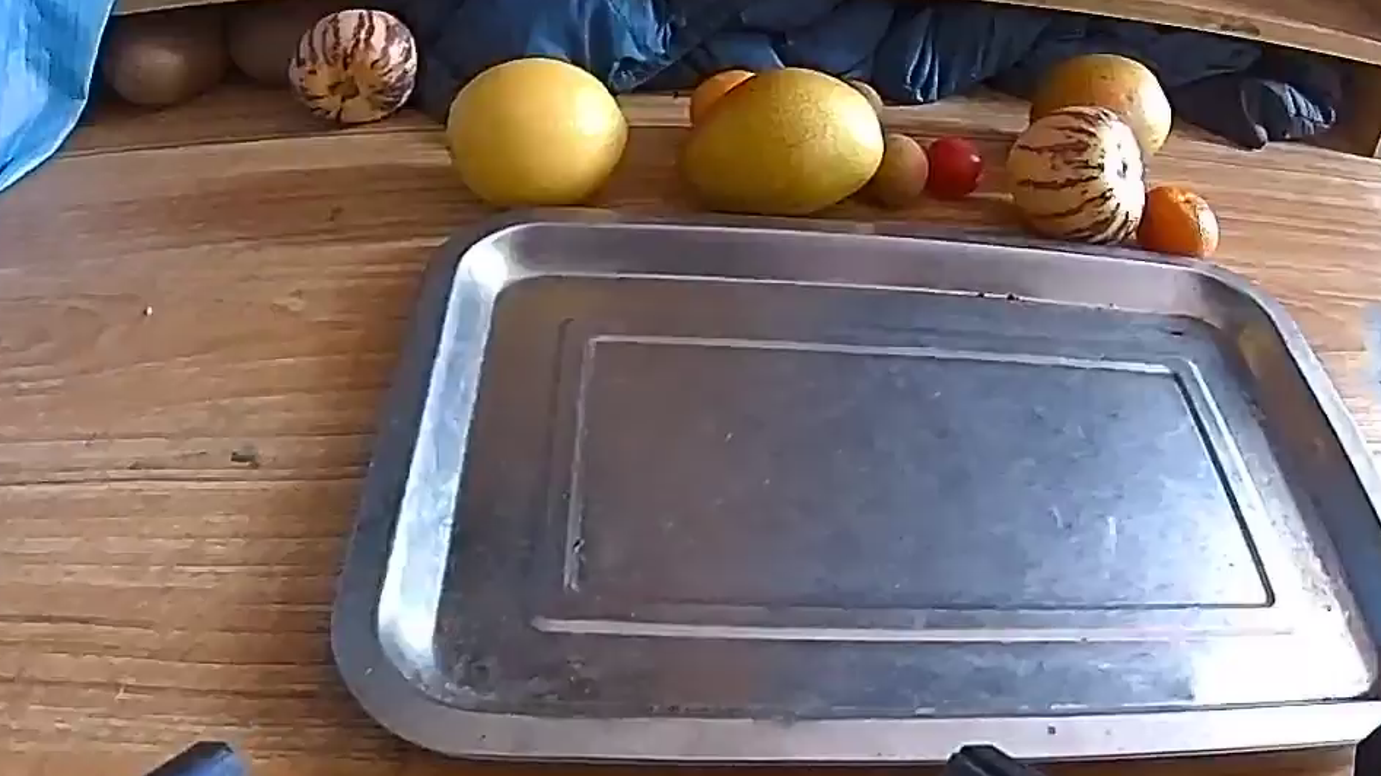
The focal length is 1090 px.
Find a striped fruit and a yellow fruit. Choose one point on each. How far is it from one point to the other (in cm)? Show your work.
Striped fruit: at (1075, 175), depth ≈ 34.5 cm
Yellow fruit: at (531, 129), depth ≈ 36.0 cm
Gap in the image plane ≈ 19.2 cm
Depth gap = 36.0 - 34.5 = 1.5 cm
Total distance = √(gap in the image plane² + depth gap²) = √(19.2² + 1.5²) = 19.3 cm
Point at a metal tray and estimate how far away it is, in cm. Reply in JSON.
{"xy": [702, 490], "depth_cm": 29.5}
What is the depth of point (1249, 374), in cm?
32.9
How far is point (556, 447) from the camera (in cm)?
30.4
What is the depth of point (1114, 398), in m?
0.320
